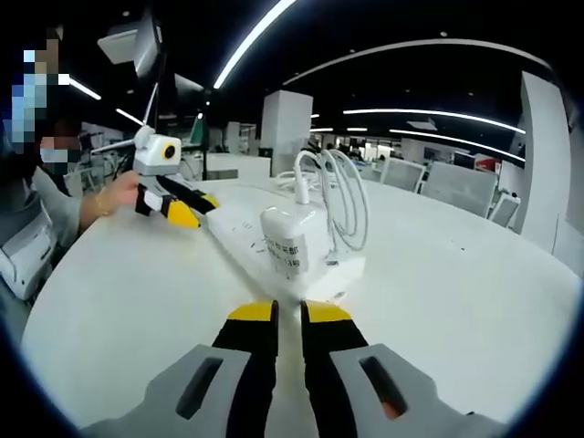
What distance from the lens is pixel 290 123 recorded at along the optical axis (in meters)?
4.405

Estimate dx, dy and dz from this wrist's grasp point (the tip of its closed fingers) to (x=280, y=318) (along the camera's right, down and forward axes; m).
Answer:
(-0.019, 0.021, 0.005)

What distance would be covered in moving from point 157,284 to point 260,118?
5.641 m

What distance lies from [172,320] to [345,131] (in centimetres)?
568.5

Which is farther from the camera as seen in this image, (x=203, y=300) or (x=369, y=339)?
(x=203, y=300)

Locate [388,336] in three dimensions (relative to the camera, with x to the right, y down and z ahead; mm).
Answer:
(74, 90, 113)

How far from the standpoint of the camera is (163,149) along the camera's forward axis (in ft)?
0.764

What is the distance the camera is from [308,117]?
14.687 feet

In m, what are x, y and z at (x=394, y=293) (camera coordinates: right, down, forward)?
(0.102, 0.074, 0.160)

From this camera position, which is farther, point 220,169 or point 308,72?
point 308,72

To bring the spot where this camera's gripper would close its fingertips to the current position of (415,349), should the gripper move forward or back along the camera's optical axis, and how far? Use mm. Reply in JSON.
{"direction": "back", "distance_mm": 31}

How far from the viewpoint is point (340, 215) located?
0.383 metres

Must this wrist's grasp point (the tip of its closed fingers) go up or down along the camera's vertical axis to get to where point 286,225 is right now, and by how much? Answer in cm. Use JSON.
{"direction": "up", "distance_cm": 5.0}

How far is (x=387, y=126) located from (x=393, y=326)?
18.269ft

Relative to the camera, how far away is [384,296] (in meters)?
0.158

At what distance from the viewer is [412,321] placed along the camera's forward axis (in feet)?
0.405

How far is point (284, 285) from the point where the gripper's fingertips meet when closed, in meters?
0.027

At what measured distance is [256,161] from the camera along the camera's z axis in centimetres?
220.6

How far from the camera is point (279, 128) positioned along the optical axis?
4.359 m

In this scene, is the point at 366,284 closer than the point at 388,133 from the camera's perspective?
Yes

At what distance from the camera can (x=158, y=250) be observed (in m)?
0.195

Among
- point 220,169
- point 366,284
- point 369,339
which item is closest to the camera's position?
point 369,339

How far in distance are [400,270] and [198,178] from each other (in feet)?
6.521

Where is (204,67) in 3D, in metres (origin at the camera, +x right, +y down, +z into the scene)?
(-1.853, -3.234, 2.912)

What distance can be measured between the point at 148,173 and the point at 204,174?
5.507ft

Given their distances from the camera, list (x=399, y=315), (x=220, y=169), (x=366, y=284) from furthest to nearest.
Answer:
(x=220, y=169), (x=366, y=284), (x=399, y=315)

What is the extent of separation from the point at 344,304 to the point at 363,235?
6.51 inches
